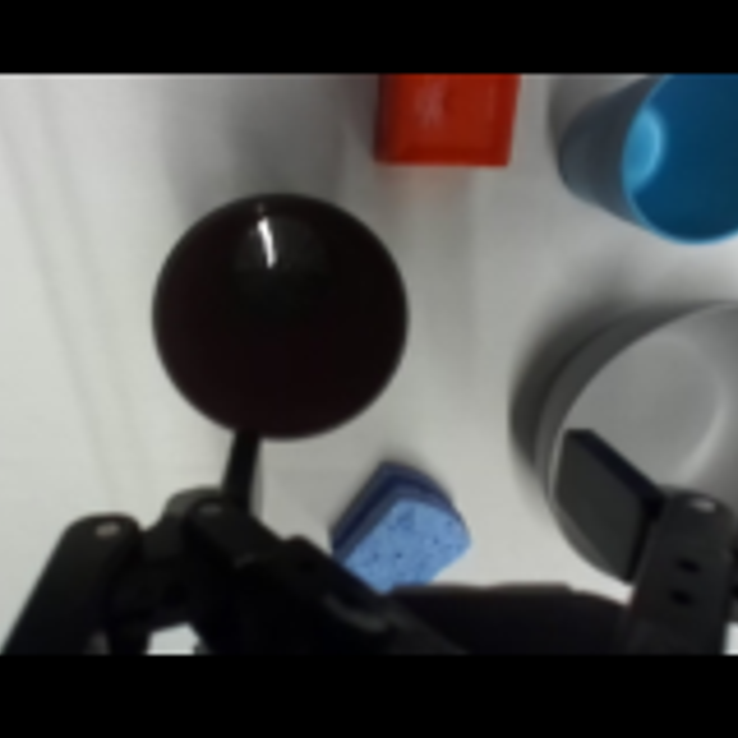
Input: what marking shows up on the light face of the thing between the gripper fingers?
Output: small dark specks
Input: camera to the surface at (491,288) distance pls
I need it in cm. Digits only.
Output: 34.1
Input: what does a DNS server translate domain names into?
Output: IP addresses
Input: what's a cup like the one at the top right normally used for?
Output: It's normally used for holding drinks.
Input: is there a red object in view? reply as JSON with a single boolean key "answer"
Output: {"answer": true}
